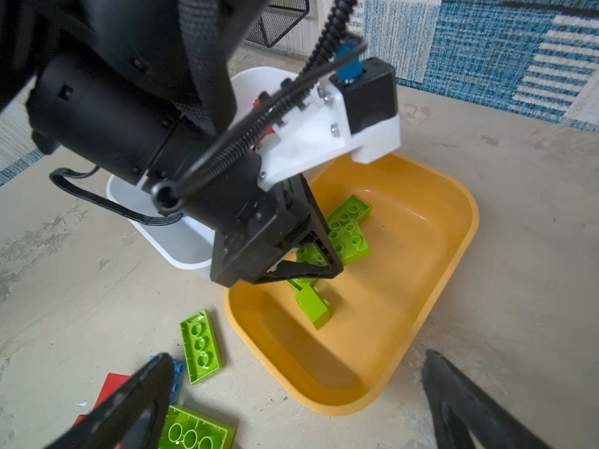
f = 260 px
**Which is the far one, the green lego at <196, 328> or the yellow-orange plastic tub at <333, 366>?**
the green lego

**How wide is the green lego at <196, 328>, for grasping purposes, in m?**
0.038 m

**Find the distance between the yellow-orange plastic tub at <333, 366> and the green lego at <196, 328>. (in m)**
0.155 m

